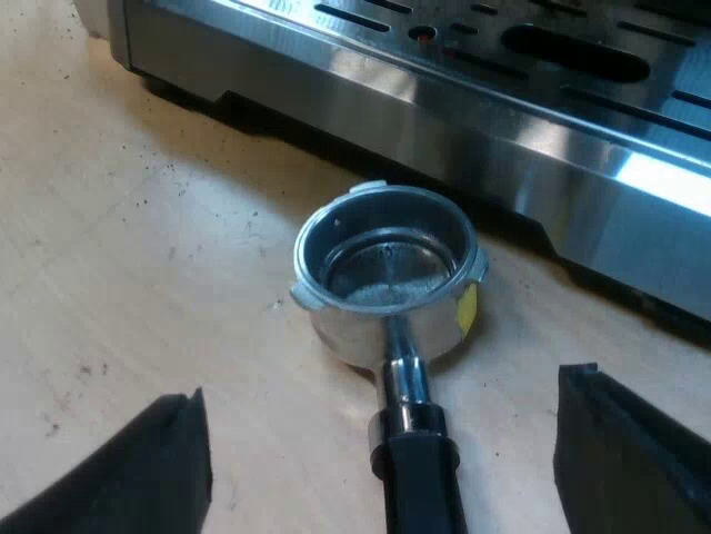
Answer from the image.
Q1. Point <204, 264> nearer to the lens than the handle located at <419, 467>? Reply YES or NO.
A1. NO.

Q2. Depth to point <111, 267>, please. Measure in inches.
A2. It's 10.7 in away.

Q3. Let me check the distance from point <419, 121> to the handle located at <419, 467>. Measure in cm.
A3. About 12.6 cm, straight-line.

